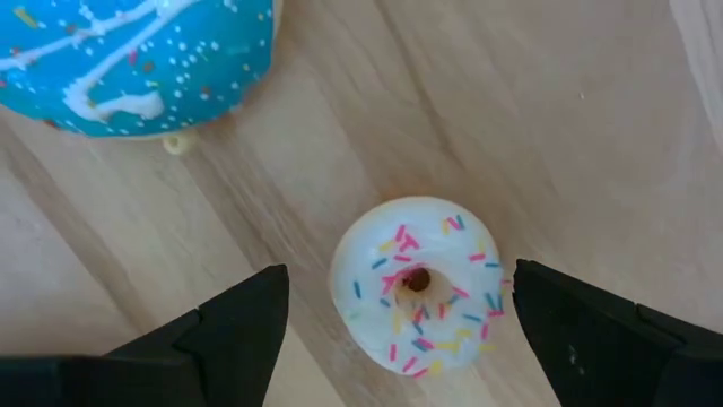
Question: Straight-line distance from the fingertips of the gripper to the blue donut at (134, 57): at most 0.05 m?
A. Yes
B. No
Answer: B. No

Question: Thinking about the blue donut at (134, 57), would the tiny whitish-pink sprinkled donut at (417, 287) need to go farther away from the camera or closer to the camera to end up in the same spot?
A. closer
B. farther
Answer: A. closer

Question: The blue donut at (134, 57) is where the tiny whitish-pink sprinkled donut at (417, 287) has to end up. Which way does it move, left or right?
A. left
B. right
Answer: A. left

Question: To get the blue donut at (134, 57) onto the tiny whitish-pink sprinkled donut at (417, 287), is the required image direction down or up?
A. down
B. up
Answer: A. down

